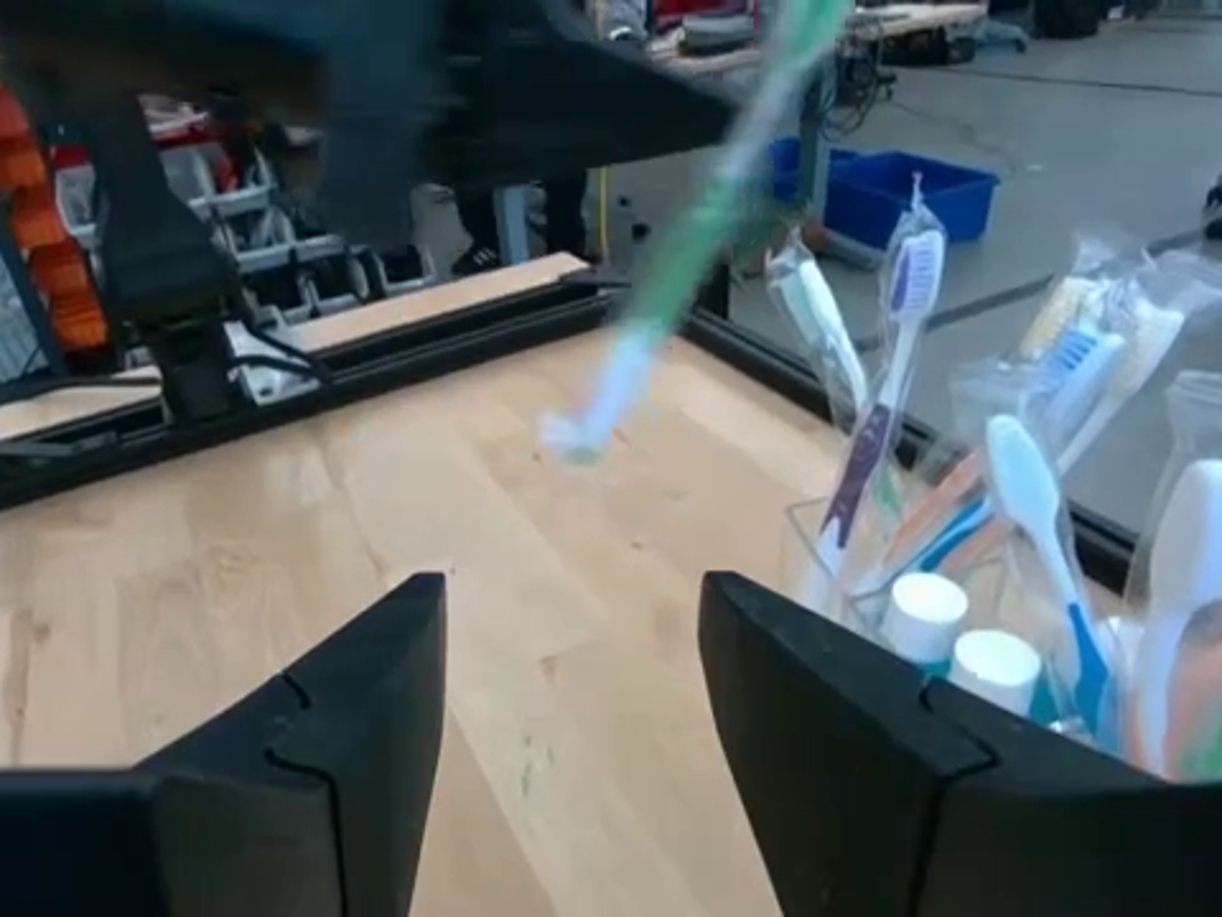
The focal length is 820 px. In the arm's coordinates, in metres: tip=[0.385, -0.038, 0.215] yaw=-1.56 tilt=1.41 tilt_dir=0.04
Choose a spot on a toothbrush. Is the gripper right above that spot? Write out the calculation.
Toothbrush: pixel (1220, 526)
Where the gripper would land: below the image
Gap right in the image ≈ 0.150 m
Gap up in the image ≈ 0.071 m
Image right, in the arm's axes = (cos(yaw), sin(yaw)) = (cos(-1.56), sin(-1.56)) = (0.011, -1.000)
Image up, in the arm's axes = (-sin(yaw), cos(yaw)) = (1.000, 0.011)
Move = gap right * image right + gap up * image up = 0.150 * (0.011, -1.000) + 0.071 * (1.000, 0.011) = (0.073, -0.149) m
Goal = tip + move = (0.385, -0.038) + (0.073, -0.149) = (0.458, -0.187) m
Distance to move = sqrt(0.073^2 + (-0.149)^2) = 0.166 m
Lined up (within 0.02 m)? 0.166 >= 0.02, so no
